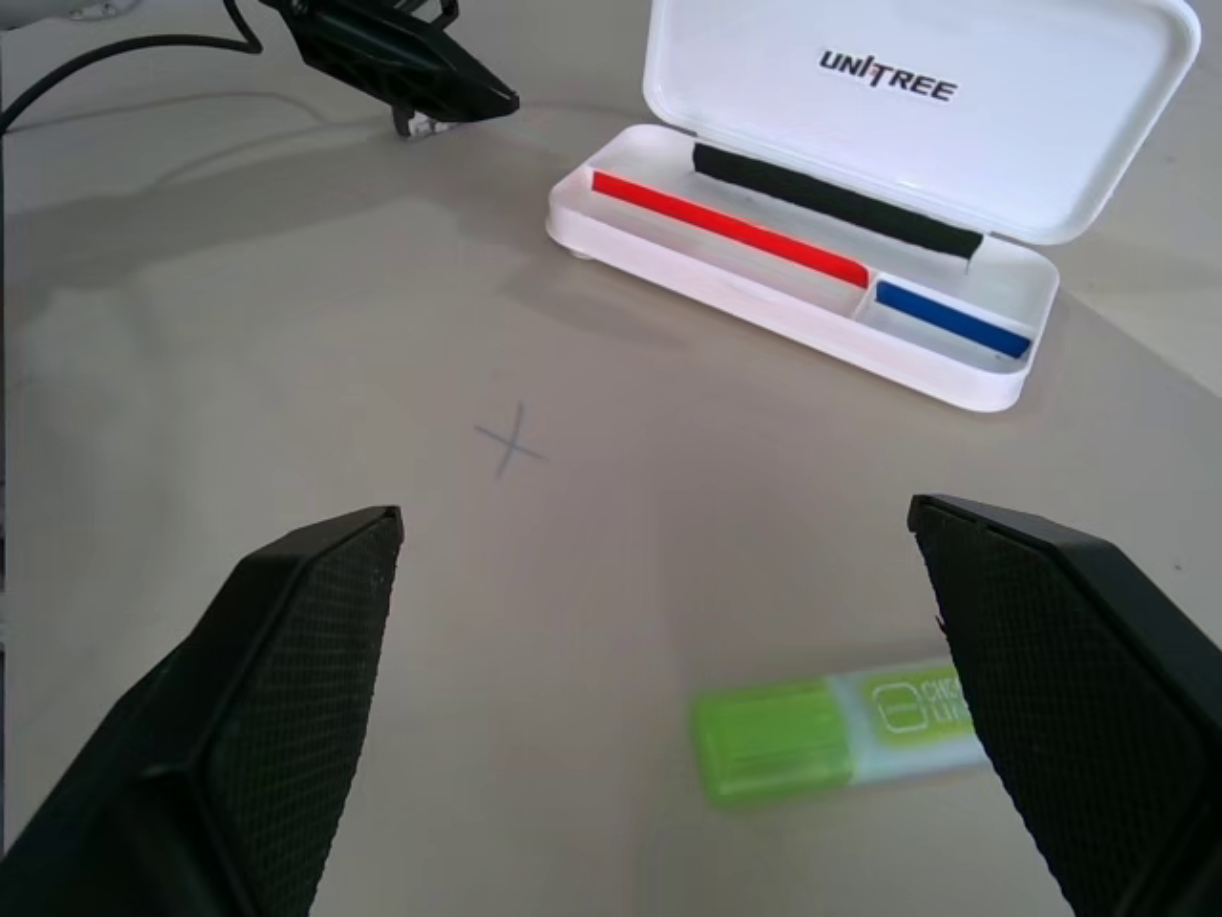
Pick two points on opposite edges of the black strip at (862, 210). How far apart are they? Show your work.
Physical span ≈ 13.2 cm
Edge pixels: (694, 154), (975, 248)
Apparent span = √((975 - 694)² + (248 - 154)²) = 296 px
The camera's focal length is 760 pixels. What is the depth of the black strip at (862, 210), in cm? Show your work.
Depth = focal length · physical span / apparent span = 760 · 13.2 / 296 = 33.9 cm
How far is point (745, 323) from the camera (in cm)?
29.8
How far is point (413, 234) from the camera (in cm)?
34.5
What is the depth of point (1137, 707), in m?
0.061
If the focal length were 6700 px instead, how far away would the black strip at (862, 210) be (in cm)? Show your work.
Depth = focal length · physical span / apparent span = 6700 · 13.2 / 296 = 298.8 cm
